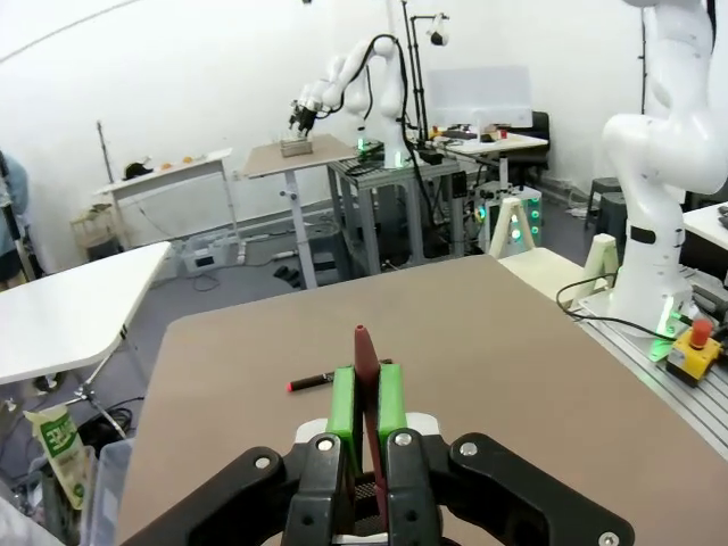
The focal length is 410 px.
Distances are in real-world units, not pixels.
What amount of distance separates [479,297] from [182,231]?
12.267 feet

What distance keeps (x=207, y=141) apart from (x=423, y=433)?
3980 millimetres

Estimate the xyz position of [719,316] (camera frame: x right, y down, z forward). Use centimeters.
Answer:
(72.8, 7.1, 62.7)

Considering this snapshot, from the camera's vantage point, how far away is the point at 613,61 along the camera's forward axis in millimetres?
2328

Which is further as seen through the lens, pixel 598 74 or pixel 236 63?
pixel 236 63

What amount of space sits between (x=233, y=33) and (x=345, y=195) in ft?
7.153

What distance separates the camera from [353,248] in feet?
8.329

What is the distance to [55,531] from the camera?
0.949 meters

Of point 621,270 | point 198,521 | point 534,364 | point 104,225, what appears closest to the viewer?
point 198,521

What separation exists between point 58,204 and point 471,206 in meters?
3.897

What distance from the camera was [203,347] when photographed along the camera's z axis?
0.589m

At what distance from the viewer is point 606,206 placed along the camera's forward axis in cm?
229.1

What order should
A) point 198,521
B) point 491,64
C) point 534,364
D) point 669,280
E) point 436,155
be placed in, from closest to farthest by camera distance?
point 198,521 → point 534,364 → point 669,280 → point 436,155 → point 491,64

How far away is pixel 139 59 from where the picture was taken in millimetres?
3026

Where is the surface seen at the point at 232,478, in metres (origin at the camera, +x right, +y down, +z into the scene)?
(-0.035, 0.052, 0.097)

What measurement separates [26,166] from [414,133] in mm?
3813

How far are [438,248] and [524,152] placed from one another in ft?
3.886

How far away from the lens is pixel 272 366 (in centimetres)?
53.3

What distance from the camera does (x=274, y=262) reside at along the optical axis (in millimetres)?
3208

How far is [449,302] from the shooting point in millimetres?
624

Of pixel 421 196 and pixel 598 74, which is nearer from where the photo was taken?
pixel 421 196

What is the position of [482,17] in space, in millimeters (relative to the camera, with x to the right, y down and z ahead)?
(1252, -2850, 3690)

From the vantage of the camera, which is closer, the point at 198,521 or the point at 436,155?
the point at 198,521
